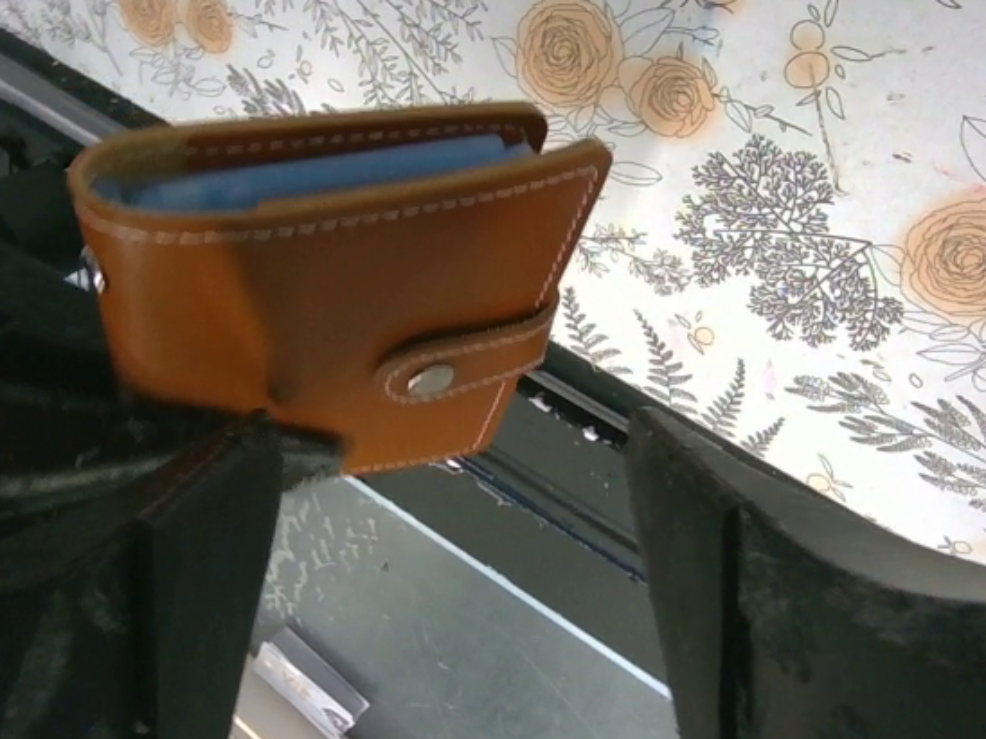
Q1. Tell me if the small tan-brown leather card holder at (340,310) is further right than the fingers. Reply YES or NO.
A1. NO

